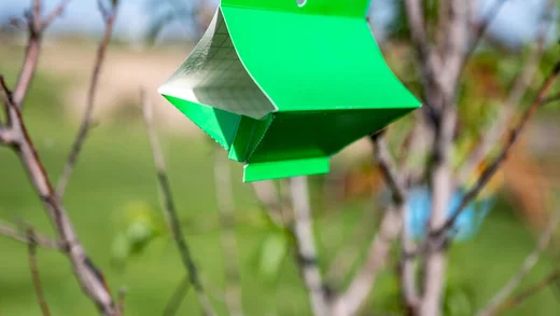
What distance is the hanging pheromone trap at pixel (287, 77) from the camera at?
23.6 in

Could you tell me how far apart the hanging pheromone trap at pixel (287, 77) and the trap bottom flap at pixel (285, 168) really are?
3.0 in

